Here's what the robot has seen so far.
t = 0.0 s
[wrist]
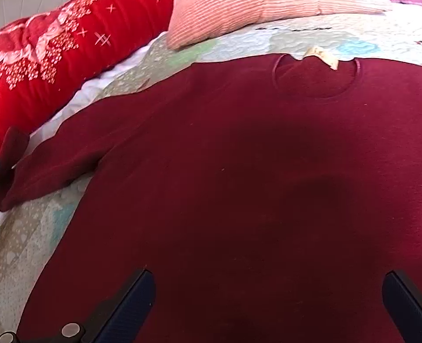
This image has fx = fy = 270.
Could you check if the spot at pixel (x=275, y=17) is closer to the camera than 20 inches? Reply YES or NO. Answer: YES
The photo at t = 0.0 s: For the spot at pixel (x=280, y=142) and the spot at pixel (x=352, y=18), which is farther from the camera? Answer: the spot at pixel (x=352, y=18)
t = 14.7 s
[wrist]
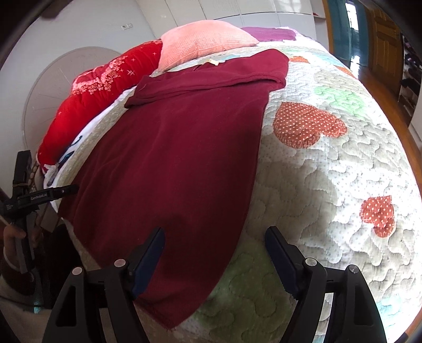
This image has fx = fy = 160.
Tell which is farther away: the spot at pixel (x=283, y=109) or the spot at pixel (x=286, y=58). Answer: the spot at pixel (x=286, y=58)
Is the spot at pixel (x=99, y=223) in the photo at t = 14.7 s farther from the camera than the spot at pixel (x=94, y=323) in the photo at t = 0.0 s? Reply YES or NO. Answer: YES
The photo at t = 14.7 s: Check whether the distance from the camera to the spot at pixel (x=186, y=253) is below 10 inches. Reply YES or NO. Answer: YES
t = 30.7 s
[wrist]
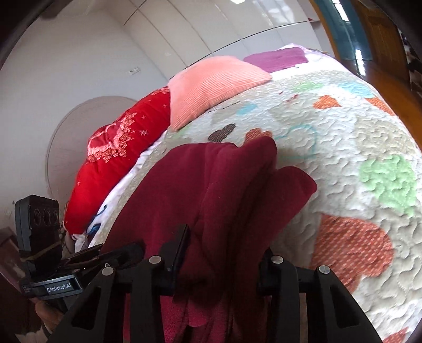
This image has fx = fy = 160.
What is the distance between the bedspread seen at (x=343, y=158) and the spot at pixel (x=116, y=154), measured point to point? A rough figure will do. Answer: 28 inches
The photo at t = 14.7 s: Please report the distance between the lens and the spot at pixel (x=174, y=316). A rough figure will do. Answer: 4 inches
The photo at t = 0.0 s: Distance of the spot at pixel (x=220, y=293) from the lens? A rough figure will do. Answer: 5 inches
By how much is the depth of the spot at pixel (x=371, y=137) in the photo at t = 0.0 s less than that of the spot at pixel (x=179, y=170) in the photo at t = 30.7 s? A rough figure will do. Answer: 2 inches
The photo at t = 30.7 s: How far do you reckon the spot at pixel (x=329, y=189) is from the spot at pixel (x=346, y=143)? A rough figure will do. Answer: 3 inches
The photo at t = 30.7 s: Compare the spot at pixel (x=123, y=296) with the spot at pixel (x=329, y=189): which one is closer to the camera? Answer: the spot at pixel (x=123, y=296)
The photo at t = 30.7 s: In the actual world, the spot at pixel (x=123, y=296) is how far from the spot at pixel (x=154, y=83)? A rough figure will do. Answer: 95 inches
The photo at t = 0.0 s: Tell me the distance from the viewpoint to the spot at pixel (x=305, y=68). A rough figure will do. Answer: 9 inches
